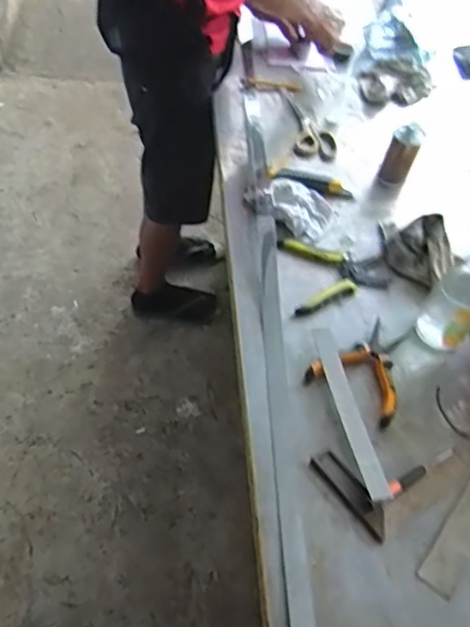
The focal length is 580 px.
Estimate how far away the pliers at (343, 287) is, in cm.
82.8
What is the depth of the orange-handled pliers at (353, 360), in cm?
74.0
